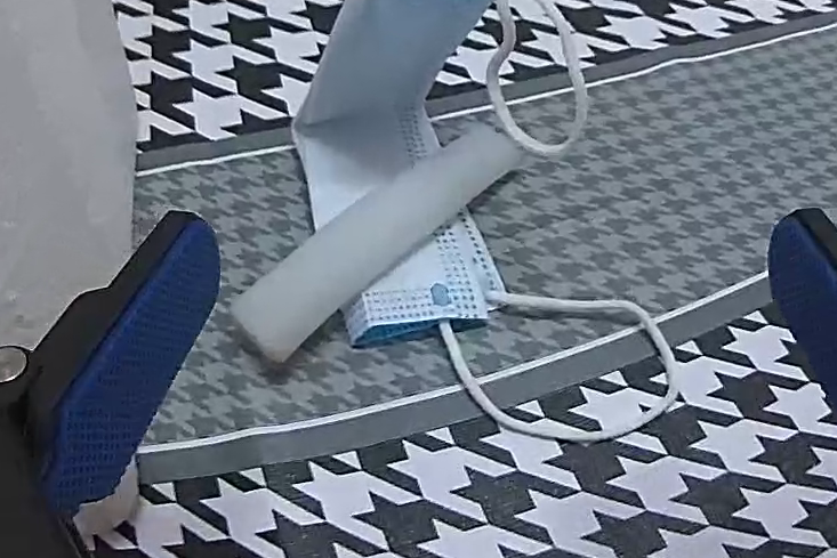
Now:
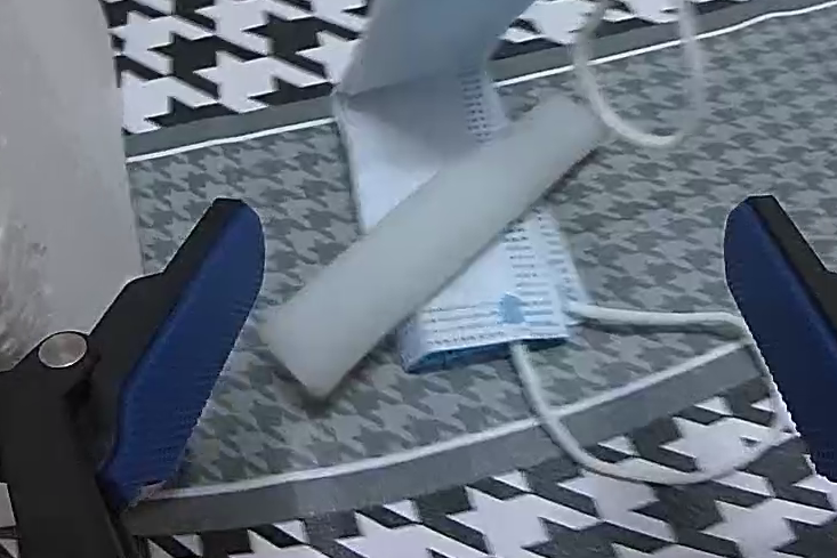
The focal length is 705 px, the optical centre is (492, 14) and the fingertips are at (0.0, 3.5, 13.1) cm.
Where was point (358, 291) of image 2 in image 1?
[310, 282]
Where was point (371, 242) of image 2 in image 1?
[319, 243]
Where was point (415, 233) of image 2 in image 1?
[356, 236]
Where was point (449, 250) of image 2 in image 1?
[386, 249]
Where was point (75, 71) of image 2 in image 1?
[96, 130]
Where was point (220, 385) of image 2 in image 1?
[193, 359]
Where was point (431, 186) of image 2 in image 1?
[370, 198]
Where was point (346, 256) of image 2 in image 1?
[298, 254]
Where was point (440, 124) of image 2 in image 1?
[381, 150]
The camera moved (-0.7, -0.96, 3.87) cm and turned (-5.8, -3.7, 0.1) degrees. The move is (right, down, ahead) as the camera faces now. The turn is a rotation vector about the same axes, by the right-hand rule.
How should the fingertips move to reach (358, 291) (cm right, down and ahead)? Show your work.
Same point in image 1: (310, 282)
Lens distortion: significant, but it mostly cancels in the depth
Corrected for the turn = (310, 282) rotated by (5.8, 3.7, -0.1) degrees = (363, 200)
Disparity in y = 200 - 291 = -91 px
Pixels from centre = 200 - 14 = 186 px
Depth = (focal length · move down - pixels from centre · move ahead) / disparity = (705 · (-0.96) - 186 · 3.87) / (-91) = (-676.8 - 719.82) / (-91) = -1396.62 / (-91) = 15.3 cm
Right of the camera ≈ -3.1 cm
Down from the camera ≈ 6.5 cm
From the fingertips = (right, down, depth) - fingertips = (-3.1, 6.5, 15.3) - (0.0, 3.5, 13.1) = (-3.1, 3.0, 2.2) cm
If I closed now, would that point be between the fingertips? no
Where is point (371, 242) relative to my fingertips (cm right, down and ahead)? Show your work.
Same point in image 1: (319, 243)
Lens distortion: significant, but it mostly cancels in the depth
Corrected for the turn = (319, 243) rotated by (5.8, 3.7, -0.1) degrees = (371, 164)
Disparity in y = 164 - 242 = -78 px
Pixels from centre = 164 - 14 = 150 px
Depth = (focal length · move down - pixels from centre · move ahead) / disparity = (705 · (-0.96) - 150 · 3.87) / (-78) = (-676.8 - 580.5) / (-78) = -1257.3 / (-78) = 16.1 cm
Right of the camera ≈ -2.9 cm
Down from the camera ≈ 5.5 cm
From the fingertips = (right, down, depth) - fingertips = (-2.9, 5.5, 16.1) - (0.0, 3.5, 13.1) = (-2.9, 2.0, 3.0) cm
If I closed now, would that point be between the fingertips? no
